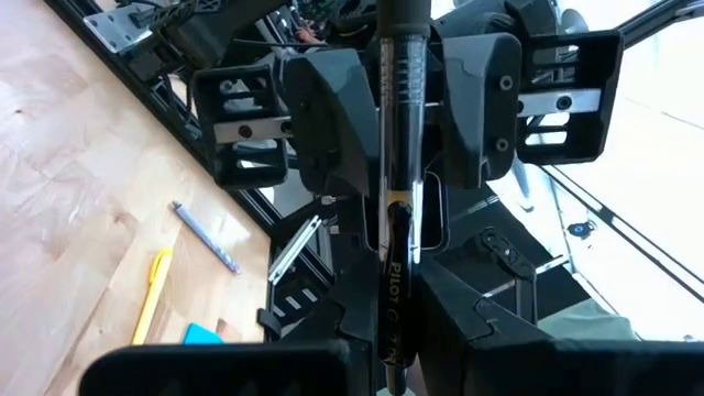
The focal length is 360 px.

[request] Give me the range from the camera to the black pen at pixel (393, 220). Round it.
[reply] about 8 centimeters
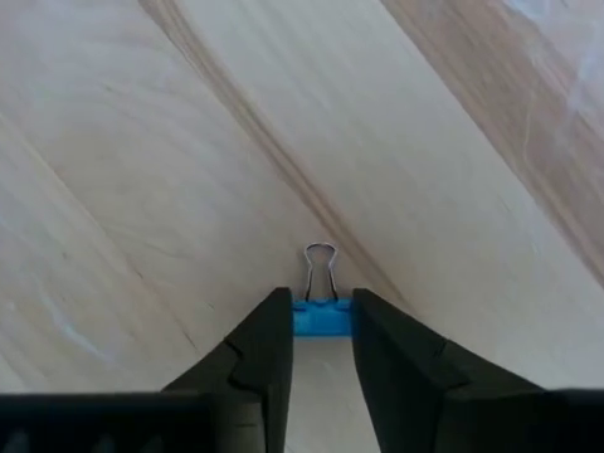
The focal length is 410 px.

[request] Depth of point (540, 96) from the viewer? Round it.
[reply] about 10 centimeters
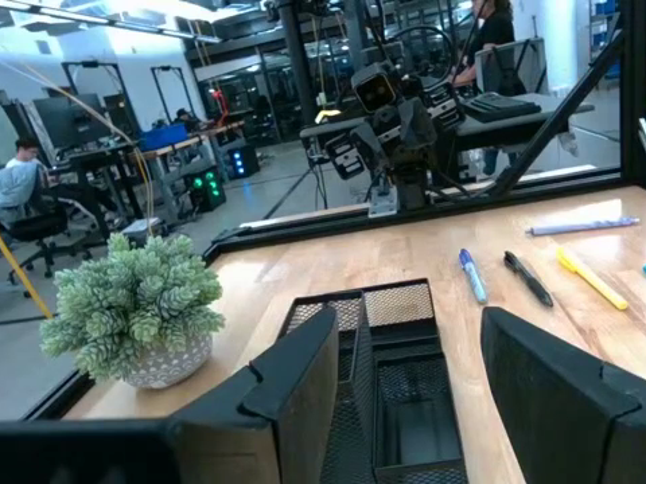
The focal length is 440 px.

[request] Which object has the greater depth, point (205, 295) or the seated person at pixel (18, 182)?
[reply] the seated person at pixel (18, 182)
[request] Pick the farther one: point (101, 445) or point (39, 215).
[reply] point (39, 215)
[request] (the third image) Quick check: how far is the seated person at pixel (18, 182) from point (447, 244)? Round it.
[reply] about 461 centimeters
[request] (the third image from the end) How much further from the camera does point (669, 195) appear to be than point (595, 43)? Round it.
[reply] about 272 centimeters
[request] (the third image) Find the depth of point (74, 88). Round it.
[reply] about 495 centimeters
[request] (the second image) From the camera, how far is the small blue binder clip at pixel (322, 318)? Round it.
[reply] about 10 centimeters
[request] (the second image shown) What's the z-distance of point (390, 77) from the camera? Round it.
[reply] about 9 centimeters
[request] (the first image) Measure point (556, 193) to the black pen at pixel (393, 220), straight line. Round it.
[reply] about 397 centimeters
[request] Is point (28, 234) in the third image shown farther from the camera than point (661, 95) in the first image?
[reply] yes
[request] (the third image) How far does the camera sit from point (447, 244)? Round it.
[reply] about 61 centimeters
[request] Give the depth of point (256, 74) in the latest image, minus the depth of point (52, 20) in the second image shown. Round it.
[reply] 516 centimeters
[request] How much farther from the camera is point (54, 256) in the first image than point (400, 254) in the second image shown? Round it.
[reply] 20 centimeters
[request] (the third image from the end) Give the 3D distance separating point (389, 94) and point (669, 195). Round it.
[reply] about 379 centimeters
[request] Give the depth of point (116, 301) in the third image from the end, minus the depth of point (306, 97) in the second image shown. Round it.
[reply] 24 centimeters
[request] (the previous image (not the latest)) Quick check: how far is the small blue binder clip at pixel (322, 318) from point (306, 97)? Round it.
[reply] about 5 centimeters
